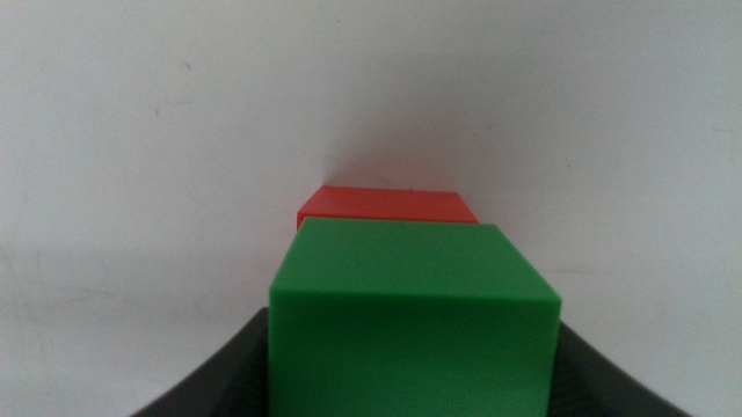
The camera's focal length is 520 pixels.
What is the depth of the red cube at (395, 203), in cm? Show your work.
Actual span ≈ 5.5 cm
Endpoints: (301, 208), (464, 201)
Span in the image = √((464 − 301)² + (208 − 201)²) = 163 px
Distance = focal length × actual span ÷ span in the image = 520 × 5.5 ÷ 163 = 17.5 cm
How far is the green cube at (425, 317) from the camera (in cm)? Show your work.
Actual span ≈ 5.5 cm
Endpoints: (269, 317), (558, 317)
Span in the image = 558 − 269 = 289 px
Distance = focal length × actual span ÷ span in the image = 520 × 5.5 ÷ 289 = 9.9 cm
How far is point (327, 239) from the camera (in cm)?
13.3
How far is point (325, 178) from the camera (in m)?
0.188
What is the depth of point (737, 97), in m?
0.179
